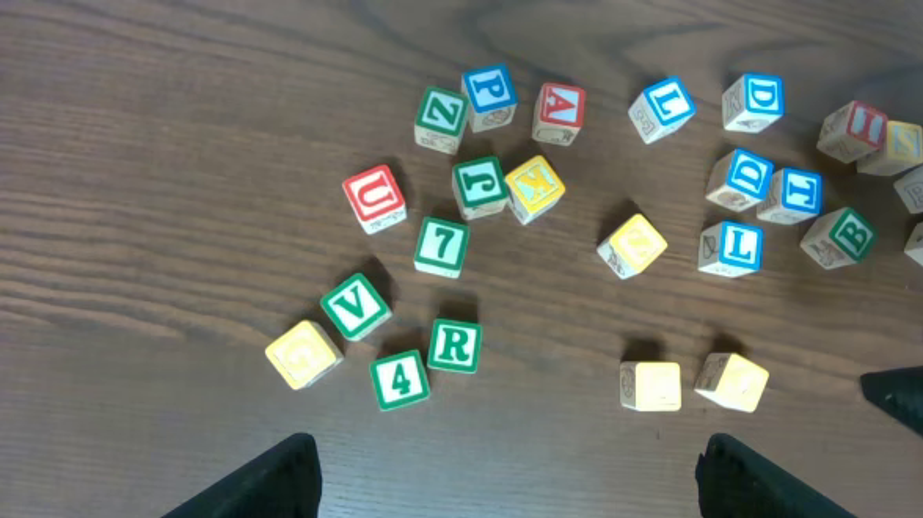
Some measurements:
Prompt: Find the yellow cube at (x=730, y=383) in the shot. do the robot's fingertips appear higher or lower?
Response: In the shot, the robot's fingertips appear lower than the yellow cube at (x=730, y=383).

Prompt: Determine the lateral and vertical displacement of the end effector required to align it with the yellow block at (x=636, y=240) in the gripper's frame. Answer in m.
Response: Move the gripper 0.086 m right and 0.051 m down.

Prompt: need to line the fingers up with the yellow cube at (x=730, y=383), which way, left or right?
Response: Right, I think.

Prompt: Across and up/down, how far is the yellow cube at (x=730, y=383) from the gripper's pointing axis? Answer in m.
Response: In the end effector's frame, pointing the fingers straight at the yellow cube at (x=730, y=383) calls for a shift of 0.146 m right and 0.132 m down.

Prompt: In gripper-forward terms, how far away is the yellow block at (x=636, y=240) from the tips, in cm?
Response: Roughly 24.4 cm.

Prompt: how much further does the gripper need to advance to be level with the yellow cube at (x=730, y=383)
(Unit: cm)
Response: 19.8 cm along the approach axis.

